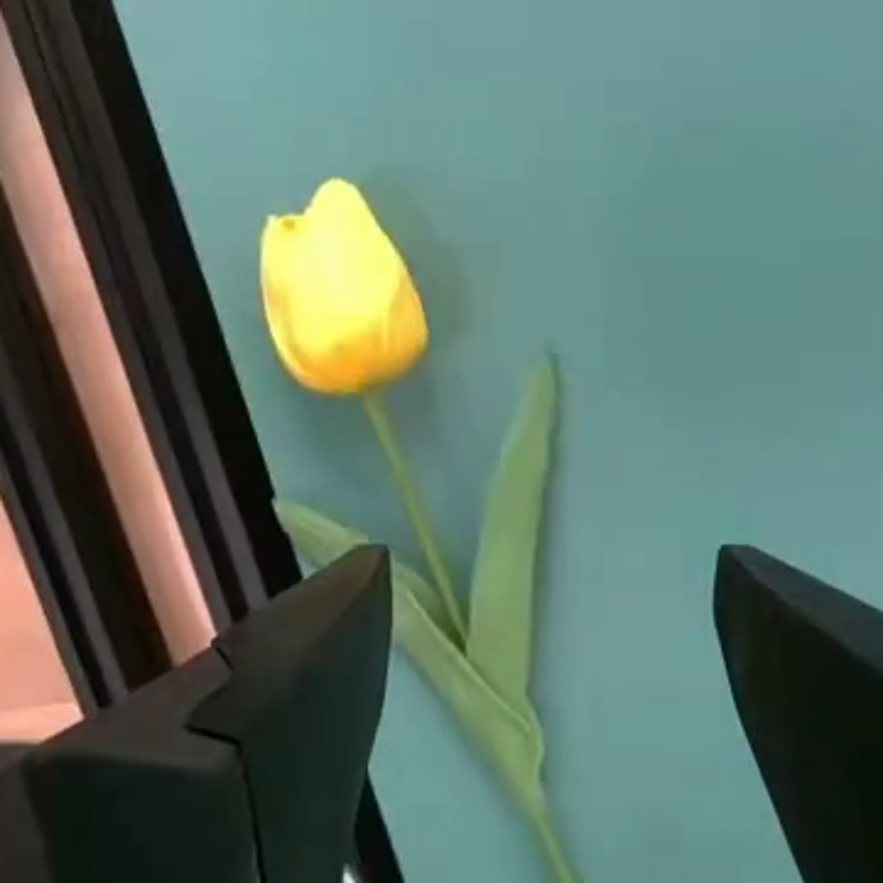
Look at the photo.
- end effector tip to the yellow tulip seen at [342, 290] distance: 11.5cm
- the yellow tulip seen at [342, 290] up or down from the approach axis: up
